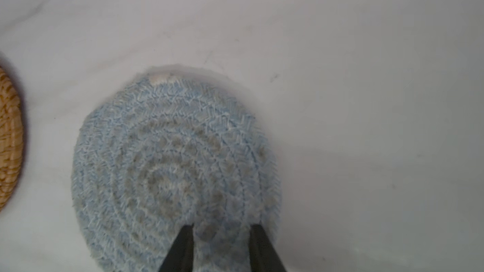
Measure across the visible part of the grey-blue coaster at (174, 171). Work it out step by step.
True span: about 10.8 cm
Edge pixels: (73, 160), (278, 220)
Span in the image = sqrt((278 - 73)^2 + (220 - 160)^2) = 214 px
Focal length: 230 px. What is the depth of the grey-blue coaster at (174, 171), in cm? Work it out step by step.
Distance from the camera = focal length * true span / span in the image = 230 * 10.8 / 214 = 11.6 cm
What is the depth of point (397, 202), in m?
0.088
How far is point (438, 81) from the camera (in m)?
0.085
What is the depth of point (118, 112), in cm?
11.6
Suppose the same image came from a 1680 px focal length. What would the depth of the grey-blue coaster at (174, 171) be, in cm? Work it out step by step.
Distance from the camera = focal length * true span / span in the image = 1680 * 10.8 / 214 = 84.8 cm
